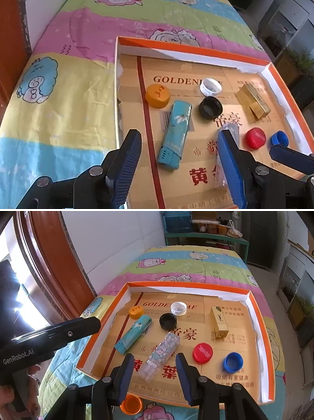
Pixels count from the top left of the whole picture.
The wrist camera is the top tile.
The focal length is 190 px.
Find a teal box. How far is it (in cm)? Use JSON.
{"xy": [175, 135], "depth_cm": 19.4}
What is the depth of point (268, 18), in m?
1.696
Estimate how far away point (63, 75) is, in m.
0.204
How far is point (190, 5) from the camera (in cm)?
48.1
